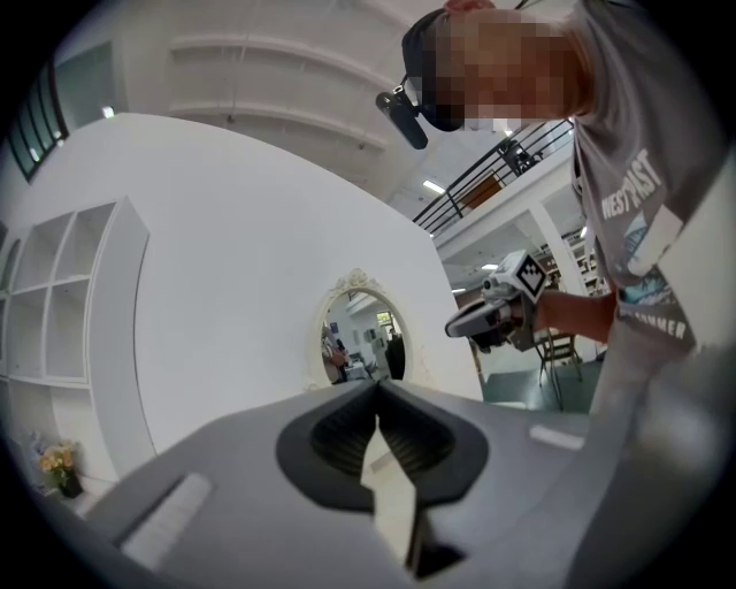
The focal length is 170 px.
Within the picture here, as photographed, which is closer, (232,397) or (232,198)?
(232,397)

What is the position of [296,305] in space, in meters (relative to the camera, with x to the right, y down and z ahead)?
(-0.308, 0.052, 0.692)

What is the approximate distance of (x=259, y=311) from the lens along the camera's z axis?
2.018 feet

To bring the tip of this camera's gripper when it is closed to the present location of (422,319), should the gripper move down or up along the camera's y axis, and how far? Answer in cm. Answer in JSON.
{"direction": "down", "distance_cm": 10.9}

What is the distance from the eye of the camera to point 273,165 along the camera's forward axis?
0.81 metres

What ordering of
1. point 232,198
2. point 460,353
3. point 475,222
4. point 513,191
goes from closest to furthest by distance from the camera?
point 232,198 < point 460,353 < point 513,191 < point 475,222

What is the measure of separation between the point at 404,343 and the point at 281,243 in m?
0.80

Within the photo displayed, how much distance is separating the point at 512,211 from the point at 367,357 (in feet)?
10.60

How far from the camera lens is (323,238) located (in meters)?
0.84

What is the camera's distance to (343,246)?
0.89 meters

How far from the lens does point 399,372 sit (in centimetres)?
85.2

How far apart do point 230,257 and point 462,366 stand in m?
1.54

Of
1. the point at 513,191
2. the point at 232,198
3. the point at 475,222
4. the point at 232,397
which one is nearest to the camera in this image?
the point at 232,397

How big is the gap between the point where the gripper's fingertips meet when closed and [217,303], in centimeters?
73.4

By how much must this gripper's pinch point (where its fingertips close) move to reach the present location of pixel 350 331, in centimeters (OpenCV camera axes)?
(-9.8, 12.5, 67.0)

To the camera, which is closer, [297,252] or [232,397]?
[232,397]

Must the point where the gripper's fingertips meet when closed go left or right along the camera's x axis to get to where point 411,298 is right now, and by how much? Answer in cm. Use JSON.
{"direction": "right", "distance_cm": 24.3}

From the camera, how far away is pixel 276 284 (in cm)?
67.4

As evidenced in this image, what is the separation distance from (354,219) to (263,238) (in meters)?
0.53

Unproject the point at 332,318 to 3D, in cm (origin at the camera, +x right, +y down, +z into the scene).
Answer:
(-16.3, 11.1, 75.2)

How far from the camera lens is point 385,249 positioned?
1.05 m

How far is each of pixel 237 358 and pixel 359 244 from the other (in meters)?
0.79

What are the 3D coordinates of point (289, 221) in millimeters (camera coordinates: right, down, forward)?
(-395, -352, 772)

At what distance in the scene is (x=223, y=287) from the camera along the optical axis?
1.858 ft

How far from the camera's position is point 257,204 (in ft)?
2.32

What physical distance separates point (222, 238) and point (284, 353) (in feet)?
1.84

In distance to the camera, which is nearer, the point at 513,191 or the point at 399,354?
the point at 399,354
